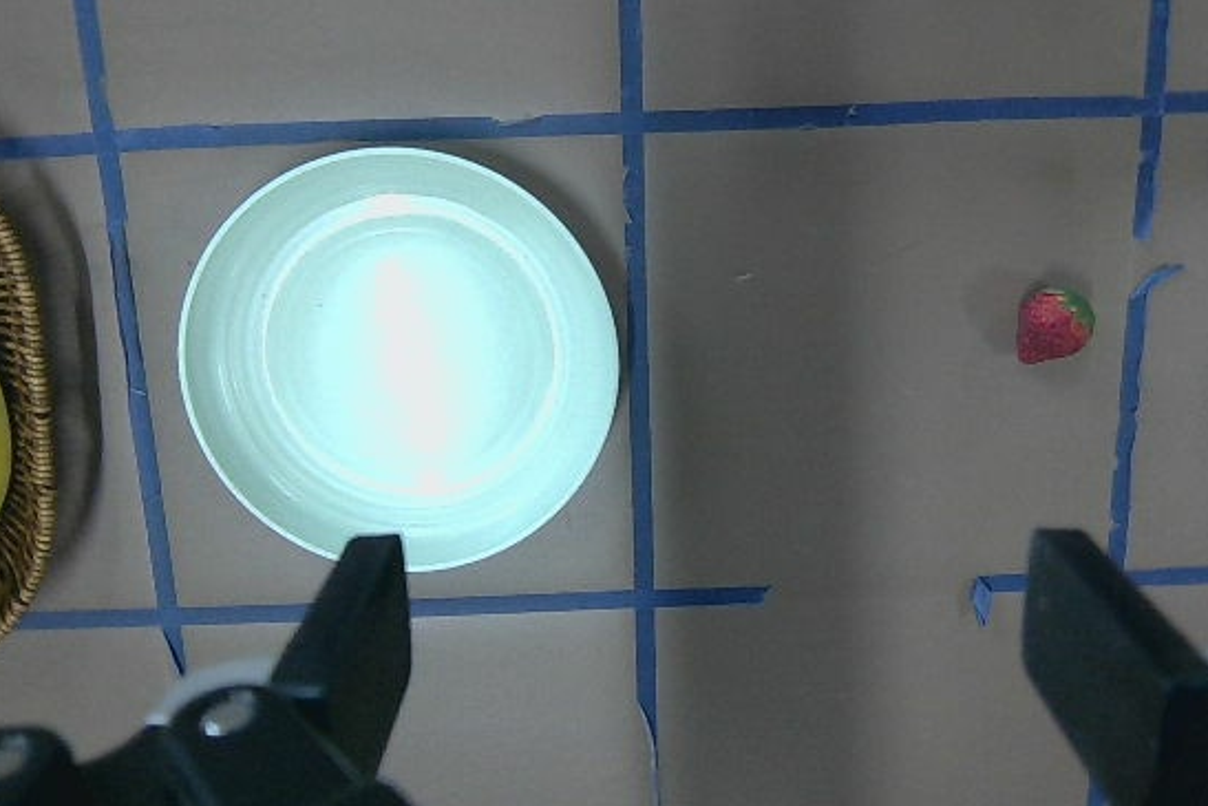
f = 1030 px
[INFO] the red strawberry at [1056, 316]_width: 3.1cm
